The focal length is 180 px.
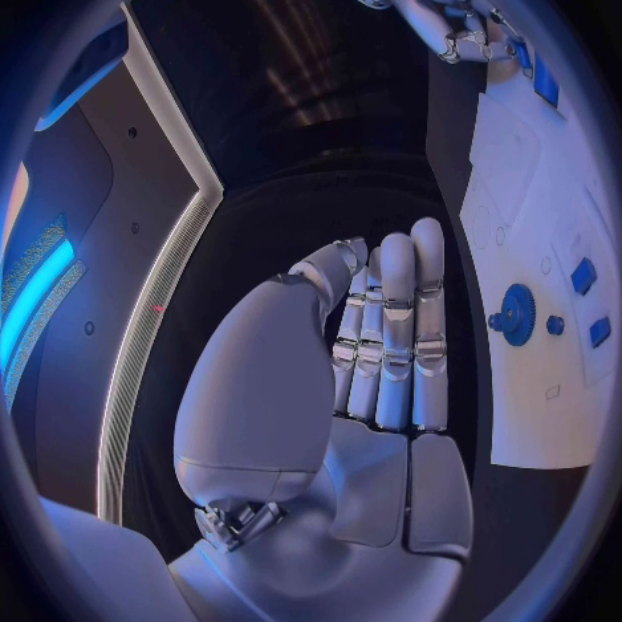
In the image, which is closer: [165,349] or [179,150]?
[165,349]

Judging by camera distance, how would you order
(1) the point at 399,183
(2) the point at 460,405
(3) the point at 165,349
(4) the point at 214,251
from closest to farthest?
(2) the point at 460,405
(1) the point at 399,183
(3) the point at 165,349
(4) the point at 214,251

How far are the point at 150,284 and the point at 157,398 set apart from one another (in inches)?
27.73

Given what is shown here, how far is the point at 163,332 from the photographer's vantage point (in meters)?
1.017

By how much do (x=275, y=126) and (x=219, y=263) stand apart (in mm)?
979

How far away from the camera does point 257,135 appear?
1217 millimetres

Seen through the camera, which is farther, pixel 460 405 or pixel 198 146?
pixel 198 146

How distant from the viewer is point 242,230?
1106mm

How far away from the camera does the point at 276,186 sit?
119.2cm

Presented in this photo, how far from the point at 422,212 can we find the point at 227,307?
95.9 centimetres

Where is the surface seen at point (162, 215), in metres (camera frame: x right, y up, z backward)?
(-1.269, 0.653, -1.143)

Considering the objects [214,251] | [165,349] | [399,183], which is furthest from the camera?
[214,251]

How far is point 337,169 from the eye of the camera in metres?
0.993

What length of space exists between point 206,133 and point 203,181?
413 mm

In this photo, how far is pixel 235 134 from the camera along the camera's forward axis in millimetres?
1253

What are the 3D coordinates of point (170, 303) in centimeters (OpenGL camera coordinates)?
(-108.4, 4.9, -113.8)

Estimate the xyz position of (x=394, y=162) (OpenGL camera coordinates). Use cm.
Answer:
(48.1, 68.6, -83.7)

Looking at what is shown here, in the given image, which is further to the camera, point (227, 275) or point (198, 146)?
point (198, 146)

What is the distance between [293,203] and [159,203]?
4.014 ft

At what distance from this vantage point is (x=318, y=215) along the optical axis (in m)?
0.851

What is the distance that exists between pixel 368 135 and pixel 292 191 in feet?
1.999

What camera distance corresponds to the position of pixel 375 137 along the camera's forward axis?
94.1cm

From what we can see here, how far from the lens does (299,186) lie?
1063 millimetres
